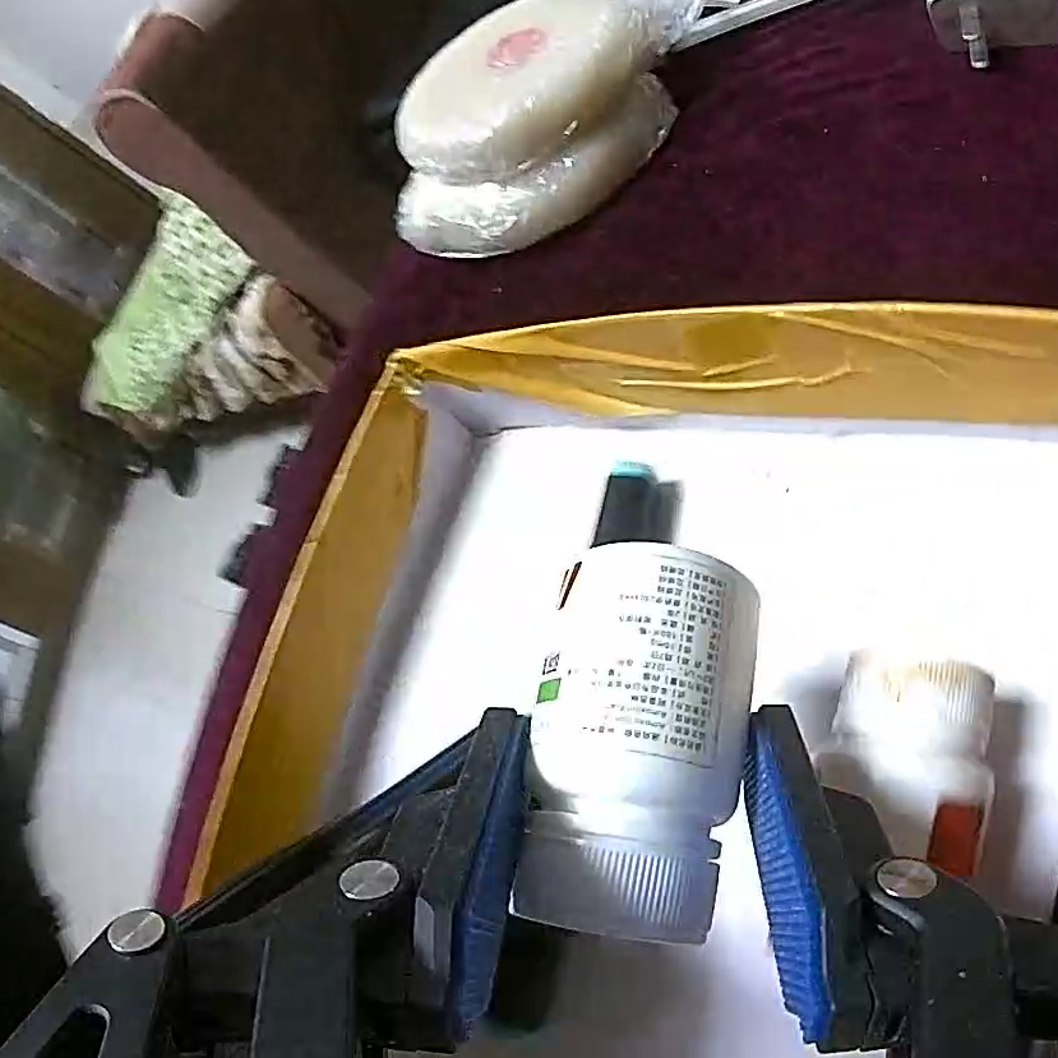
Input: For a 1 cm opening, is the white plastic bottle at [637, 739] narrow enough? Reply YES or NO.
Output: NO
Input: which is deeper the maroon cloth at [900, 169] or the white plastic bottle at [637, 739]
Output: The maroon cloth
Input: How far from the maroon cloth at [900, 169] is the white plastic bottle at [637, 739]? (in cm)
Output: 19 cm
